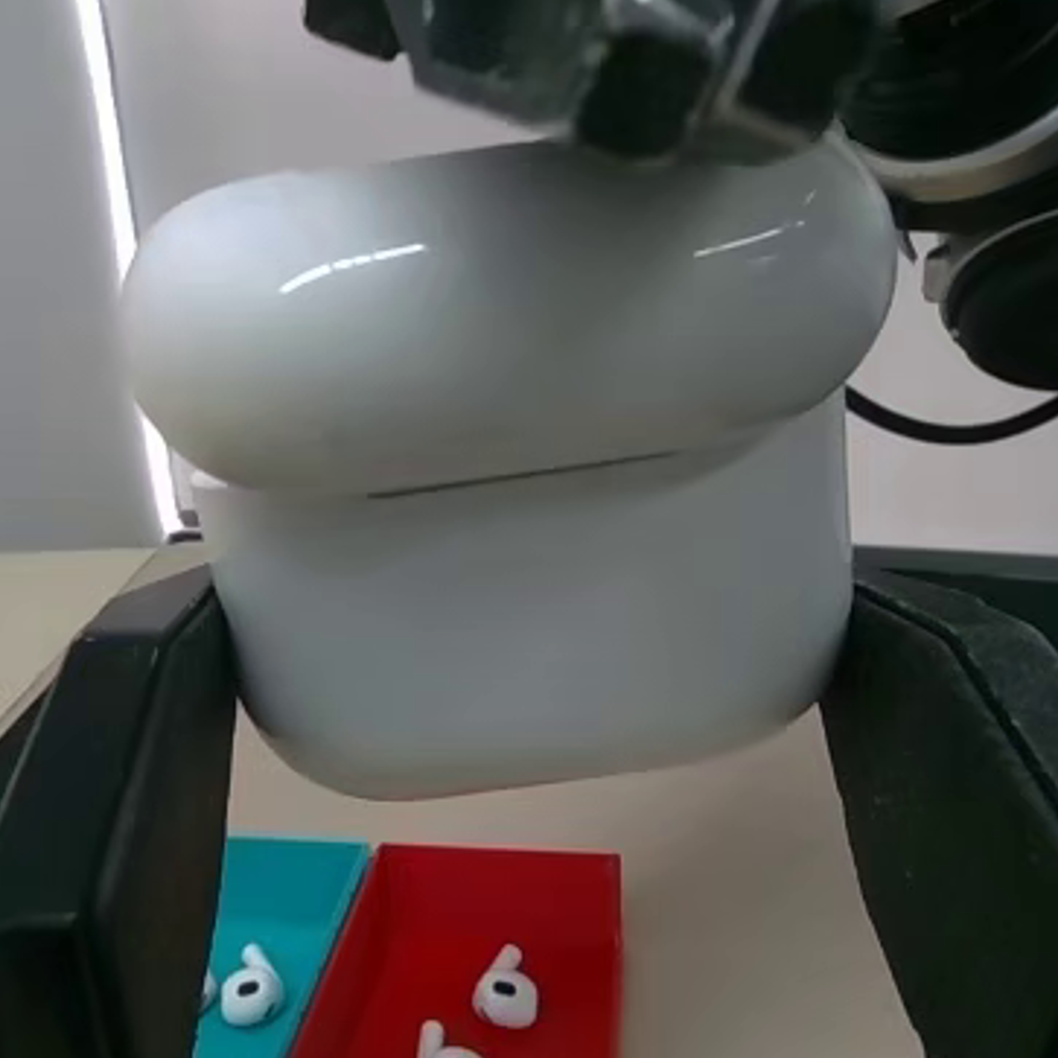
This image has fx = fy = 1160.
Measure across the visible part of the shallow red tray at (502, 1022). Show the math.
Physical span ≈ 8.5 cm
Edges: (311, 1011), (620, 1030)
Span in pixels = √((620 - 311)² + (1030 - 1011)²) = 310 px
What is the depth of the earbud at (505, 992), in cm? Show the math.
Physical span ≈ 2.2 cm
Edges: (505, 948), (505, 1027)
Span in pixels = 1027 - 948 = 79 px
Distance = focal length × physical span / span in pixels = 1160 × 2.2 / 79 = 32.3 cm
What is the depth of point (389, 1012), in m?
0.33
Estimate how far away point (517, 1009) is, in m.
0.32
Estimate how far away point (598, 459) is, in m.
0.08
